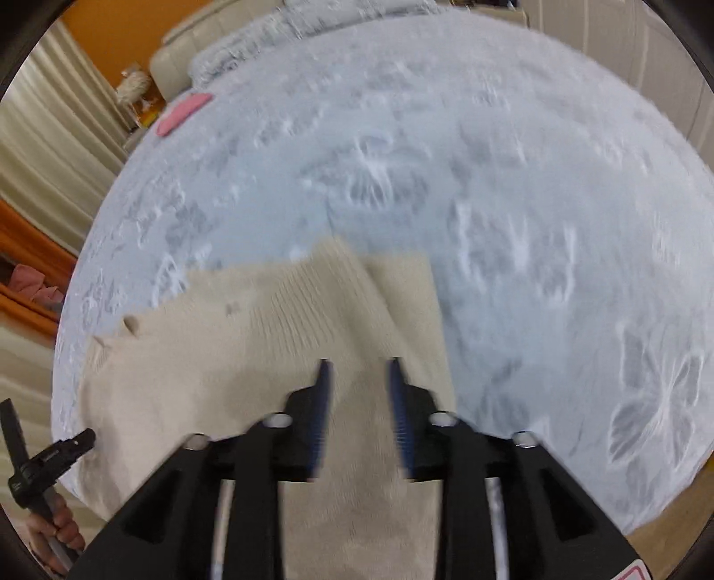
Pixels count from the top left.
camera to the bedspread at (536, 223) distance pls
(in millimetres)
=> 202 millimetres.
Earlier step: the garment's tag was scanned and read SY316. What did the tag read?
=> The tag read SY316.
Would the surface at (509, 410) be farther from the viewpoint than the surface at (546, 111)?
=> No.
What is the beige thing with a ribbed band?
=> It looks like a knitted garment, probably a sweater.
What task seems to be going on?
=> Someone seems to be folding or laying out clothing on a bed using hand-held grippers.
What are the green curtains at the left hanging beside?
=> The curtains are cream, not green; they hang by an orange wall.
